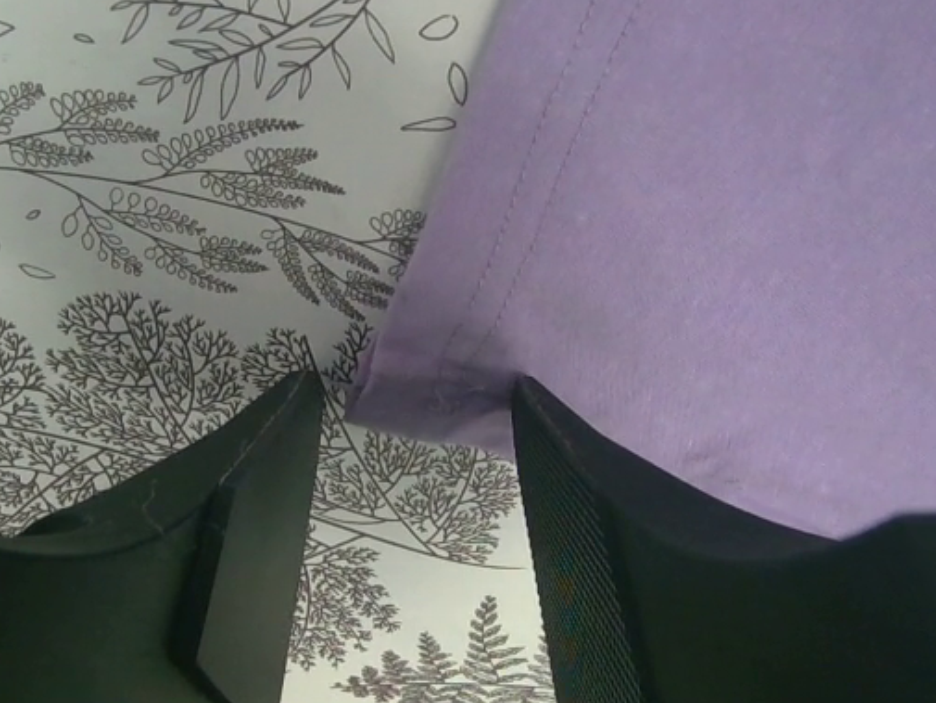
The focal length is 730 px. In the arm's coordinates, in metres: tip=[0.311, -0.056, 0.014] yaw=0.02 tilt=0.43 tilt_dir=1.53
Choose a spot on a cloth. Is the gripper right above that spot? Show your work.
Cloth: at (731, 203)
Where the gripper would land: (410, 387)
Gap right in the picture ≈ 0.058 m
Gap up in the picture ≈ 0.041 m
Picture right, in the arm's axes = (cos(yaw), sin(yaw)) = (cos(0.02), sin(0.02)) = (1.000, 0.020)
Picture up, in the arm's axes = (-sin(yaw), cos(yaw)) = (-0.020, 1.000)
Move = gap right × picture right + gap up × picture up = 0.058 × (1.000, 0.020) + 0.041 × (-0.020, 1.000) = (0.057, 0.042) m
New position = tip + move = (0.311, -0.056) + (0.057, 0.042) = (0.368, -0.014) m
Length of the move = √(0.057² + 0.042²) = 0.071 m
Lined up (within 0.02 m)? 0.071 ≥ 0.02, so no
